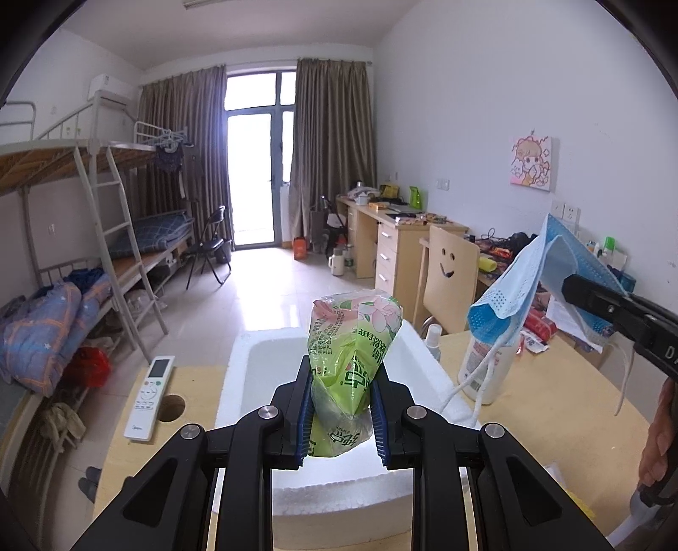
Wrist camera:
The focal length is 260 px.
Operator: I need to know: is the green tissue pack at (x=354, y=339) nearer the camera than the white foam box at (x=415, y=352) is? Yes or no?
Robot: Yes.
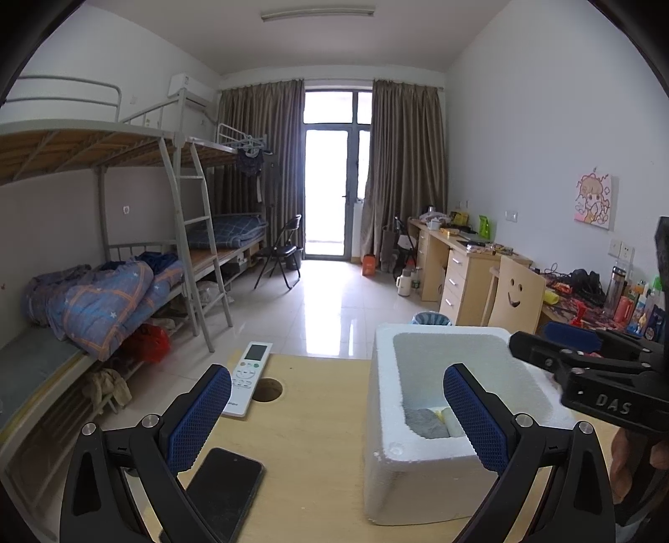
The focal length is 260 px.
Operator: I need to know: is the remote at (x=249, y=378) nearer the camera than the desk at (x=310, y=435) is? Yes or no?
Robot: No.
